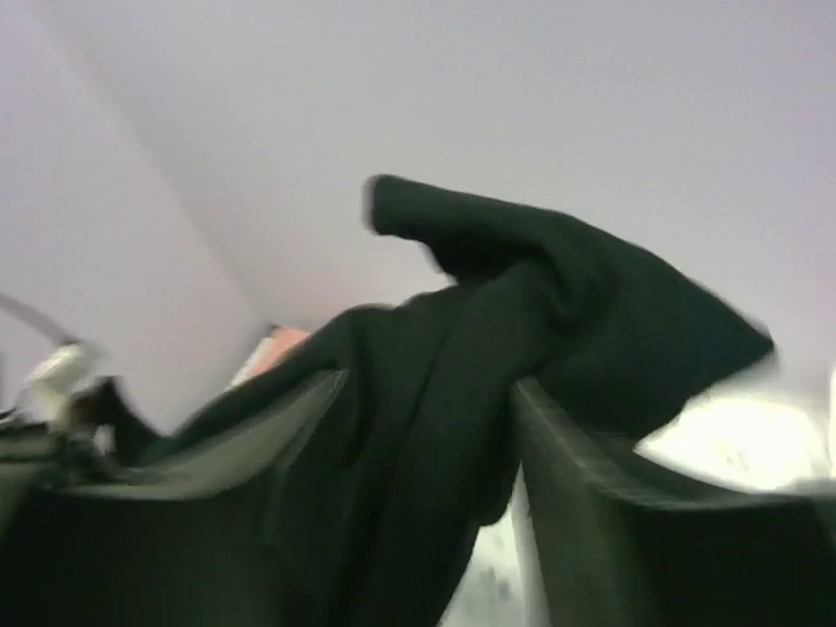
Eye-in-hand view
[request] Say whether the black cloth at (389, 493) is less than 2 inches from the pincer tips. Format: JSON
[reply] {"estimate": true}
